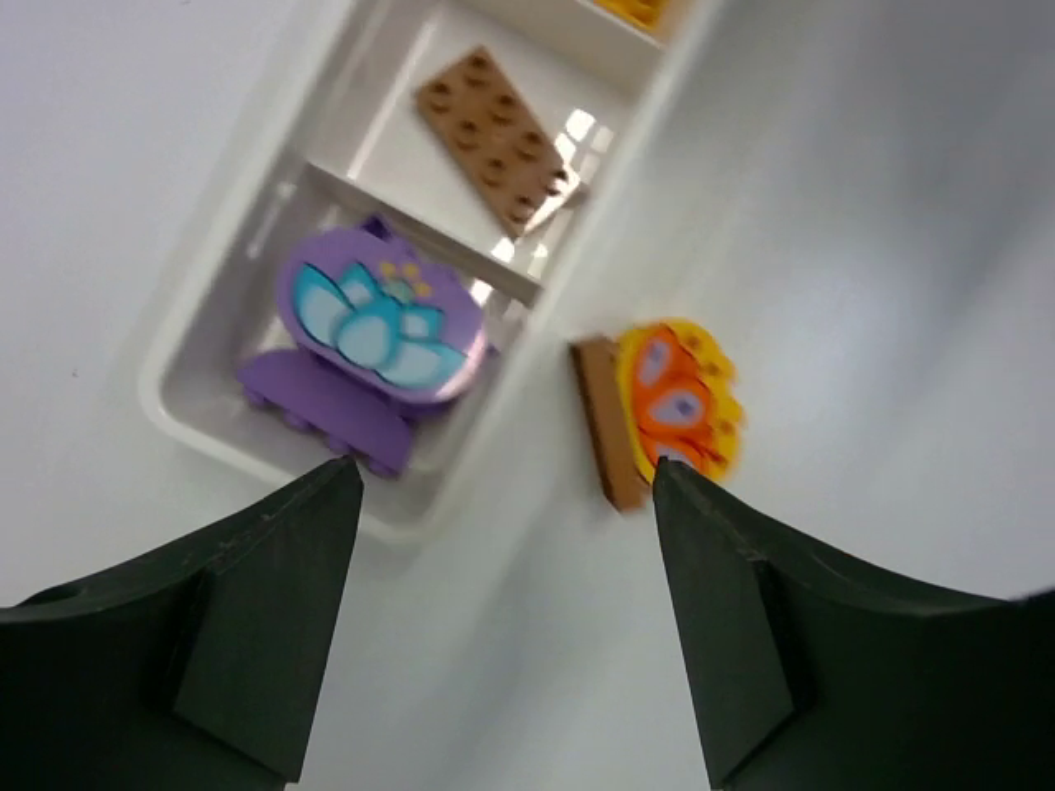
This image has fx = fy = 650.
**What horizontal direction, left or right, takes the yellow-orange lego at <666, 412> to the brown plate at <493, 140> in this picture?**
left

**From this view, does the rounded purple lego at <371, 323> appear narrower than 91 mm? Reply YES or NO.**
YES

**If you use the yellow-orange lego at <666, 412> as a reference, is the rounded purple lego at <371, 323> on the left or the right in the photo?**
left

**Seen from the wrist camera, is moving the yellow-orange lego at <666, 412> toward the white tray at <388, 140> a move to the right or to the left?**
left

**To place the white tray at <388, 140> at the rounded purple lego at <371, 323>, would a person move it down or up in the picture?**
down

**Down or up in the picture: which way must the white tray at <388, 140> go to end up at the yellow-orange lego at <666, 412>?**
down

**Which direction in the image, down or up, should the rounded purple lego at <371, 323> be moved toward the brown plate at <493, 140>?**
up

**Is the brown plate at <493, 140> narrow enough for the robot's fingers, which open to 80 mm? Reply YES or NO.**
YES

